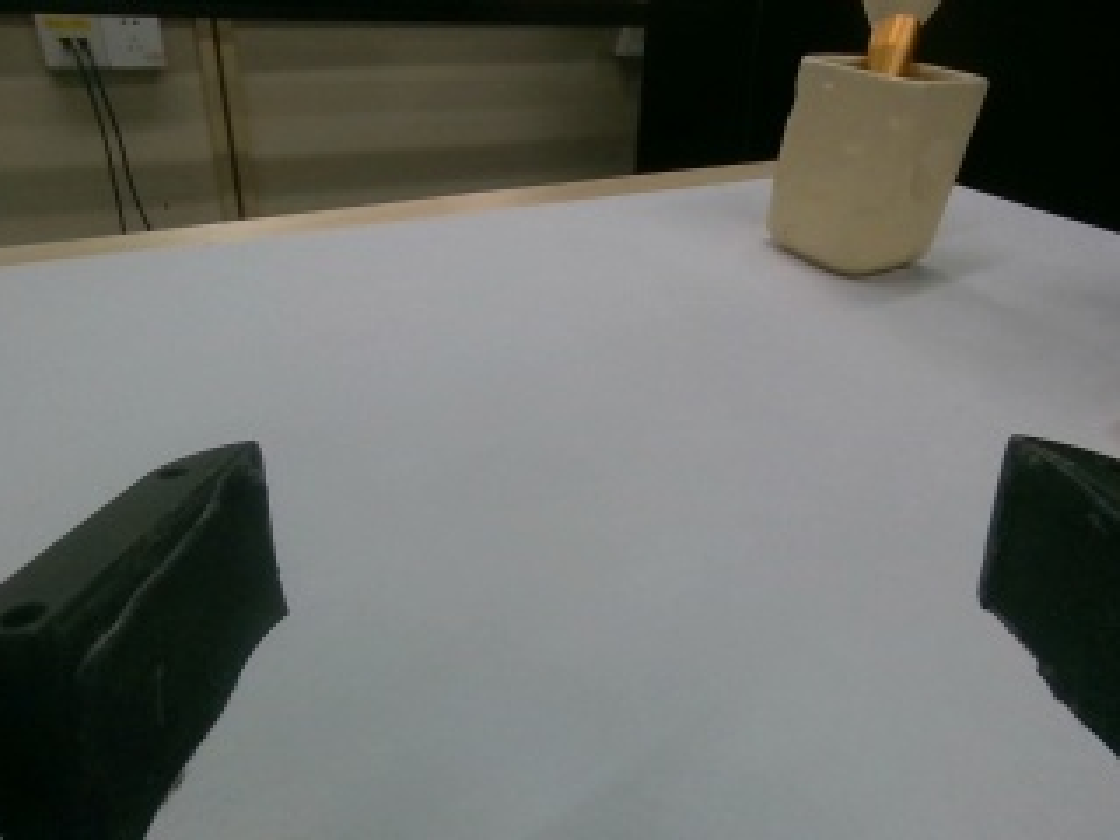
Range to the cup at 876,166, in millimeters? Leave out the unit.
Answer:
405
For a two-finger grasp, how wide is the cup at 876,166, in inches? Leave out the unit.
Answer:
3.8
